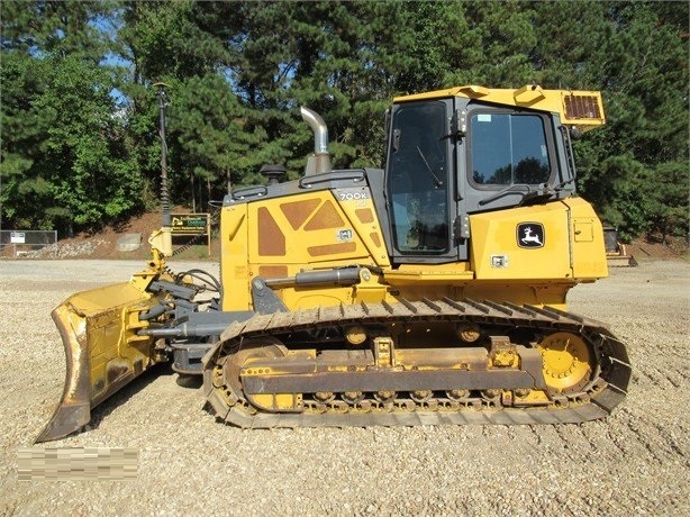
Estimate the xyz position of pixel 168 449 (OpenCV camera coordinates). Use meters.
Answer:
(-1.38, 1.48, 3.74)

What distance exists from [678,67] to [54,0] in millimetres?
40651

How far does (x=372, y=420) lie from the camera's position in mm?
4031

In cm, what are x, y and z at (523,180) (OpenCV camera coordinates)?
(167, -73, 450)

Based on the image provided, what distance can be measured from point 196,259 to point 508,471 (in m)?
22.3

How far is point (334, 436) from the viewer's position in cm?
392

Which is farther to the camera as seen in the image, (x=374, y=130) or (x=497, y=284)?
(x=374, y=130)

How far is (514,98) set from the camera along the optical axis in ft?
14.6

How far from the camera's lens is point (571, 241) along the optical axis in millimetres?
4168

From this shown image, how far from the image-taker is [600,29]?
2630 cm

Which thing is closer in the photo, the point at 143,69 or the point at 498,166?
the point at 498,166

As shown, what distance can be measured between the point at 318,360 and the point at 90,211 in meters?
30.6

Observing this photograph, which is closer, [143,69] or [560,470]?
[560,470]

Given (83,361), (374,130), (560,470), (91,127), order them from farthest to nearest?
(91,127) → (374,130) → (83,361) → (560,470)

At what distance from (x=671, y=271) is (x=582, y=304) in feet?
35.8

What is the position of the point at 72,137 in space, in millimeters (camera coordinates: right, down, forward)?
(-16716, -7410, 29453)

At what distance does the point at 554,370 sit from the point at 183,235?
23.3m

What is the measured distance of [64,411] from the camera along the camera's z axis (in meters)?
3.89

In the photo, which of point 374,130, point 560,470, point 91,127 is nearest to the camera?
point 560,470

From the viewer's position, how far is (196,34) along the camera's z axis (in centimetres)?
2528

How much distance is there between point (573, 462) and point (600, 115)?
10.4 feet

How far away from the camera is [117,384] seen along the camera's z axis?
445 centimetres

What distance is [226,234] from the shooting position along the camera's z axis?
16.2 ft
